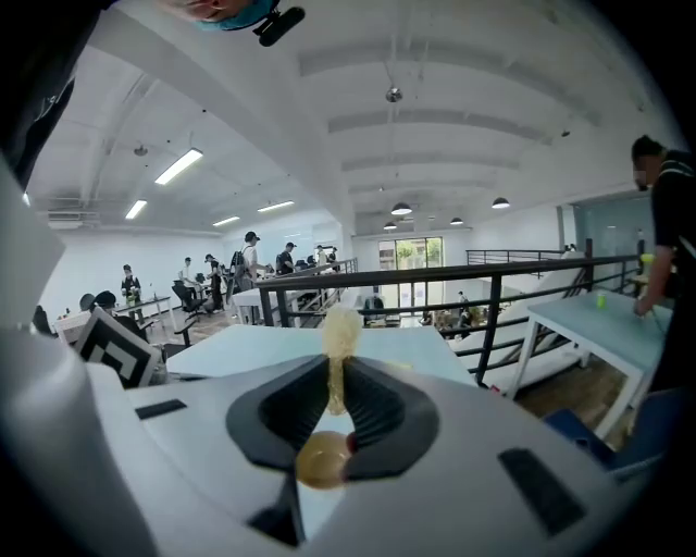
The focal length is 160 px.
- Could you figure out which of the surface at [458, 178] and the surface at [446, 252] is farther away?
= surface at [446, 252]
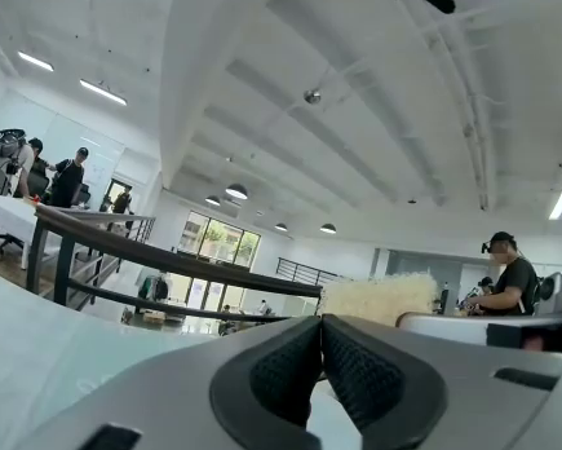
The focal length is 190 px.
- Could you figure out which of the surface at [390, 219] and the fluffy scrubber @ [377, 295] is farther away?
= surface at [390, 219]
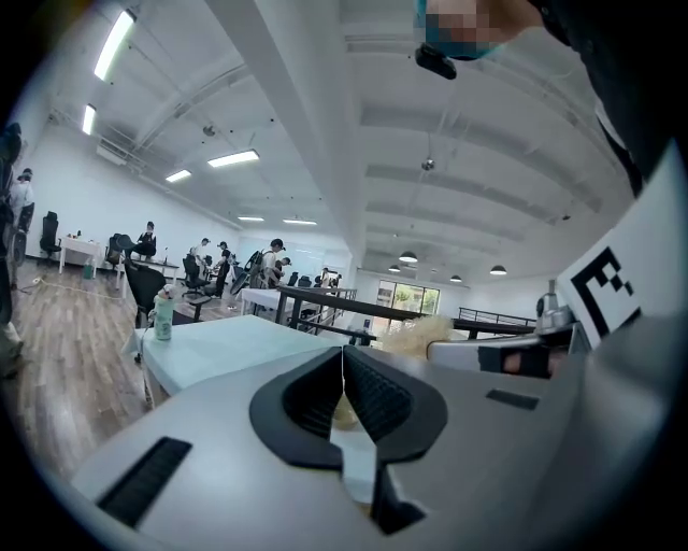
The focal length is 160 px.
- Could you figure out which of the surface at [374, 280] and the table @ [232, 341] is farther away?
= surface at [374, 280]
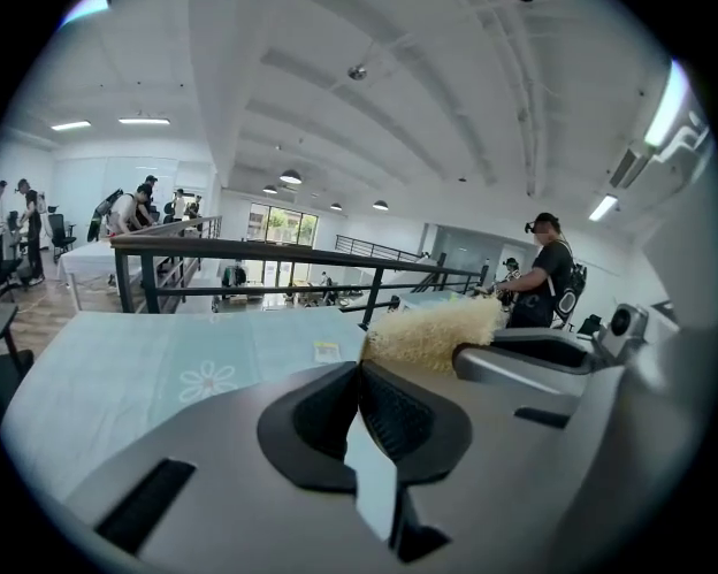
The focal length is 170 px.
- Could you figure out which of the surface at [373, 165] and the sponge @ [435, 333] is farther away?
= surface at [373, 165]
